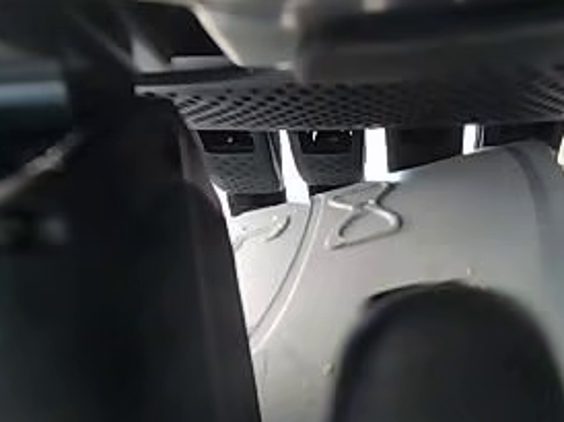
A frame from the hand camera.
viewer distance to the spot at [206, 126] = 94 millimetres.
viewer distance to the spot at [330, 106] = 82 millimetres.
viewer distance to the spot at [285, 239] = 93 millimetres.
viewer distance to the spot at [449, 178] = 91 millimetres.
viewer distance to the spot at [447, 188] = 90 millimetres.
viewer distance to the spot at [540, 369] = 49 millimetres.
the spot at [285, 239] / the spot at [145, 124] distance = 37 millimetres.
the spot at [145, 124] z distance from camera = 60 millimetres.
